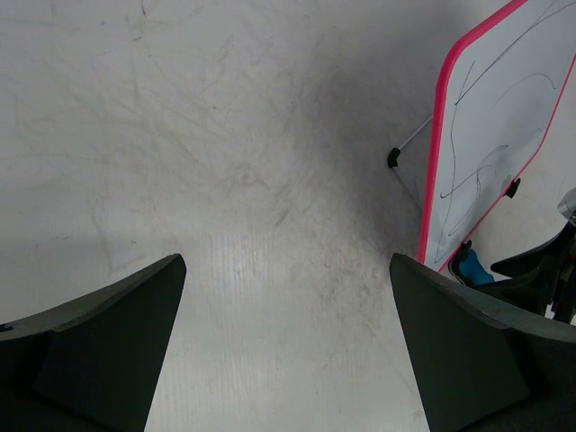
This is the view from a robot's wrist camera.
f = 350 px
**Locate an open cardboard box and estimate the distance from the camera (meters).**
I can't tell, because I don't see any open cardboard box.

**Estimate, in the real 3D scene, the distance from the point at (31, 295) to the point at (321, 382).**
0.278 m or so.

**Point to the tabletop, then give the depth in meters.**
(226, 180), 0.341 m

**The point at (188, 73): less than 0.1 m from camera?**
No.

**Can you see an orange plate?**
No.

